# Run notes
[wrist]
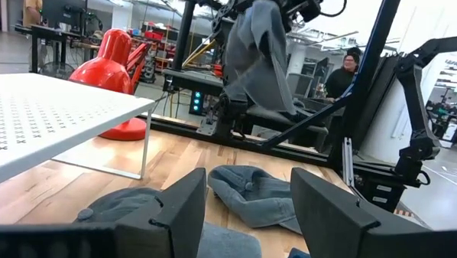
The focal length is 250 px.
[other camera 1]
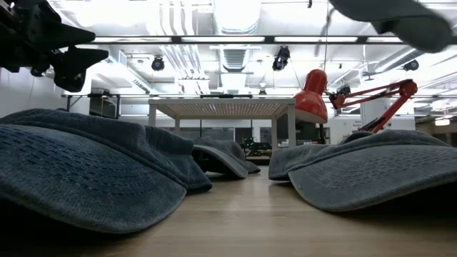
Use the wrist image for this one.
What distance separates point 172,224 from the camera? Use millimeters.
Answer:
About 62 mm
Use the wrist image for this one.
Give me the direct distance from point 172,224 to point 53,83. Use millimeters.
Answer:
About 471 mm
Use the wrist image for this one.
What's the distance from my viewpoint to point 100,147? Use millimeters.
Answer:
About 595 mm
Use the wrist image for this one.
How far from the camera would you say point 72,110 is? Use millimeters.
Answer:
About 300 mm
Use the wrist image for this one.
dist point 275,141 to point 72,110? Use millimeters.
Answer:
About 578 mm
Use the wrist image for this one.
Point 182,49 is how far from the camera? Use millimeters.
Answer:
About 1115 mm
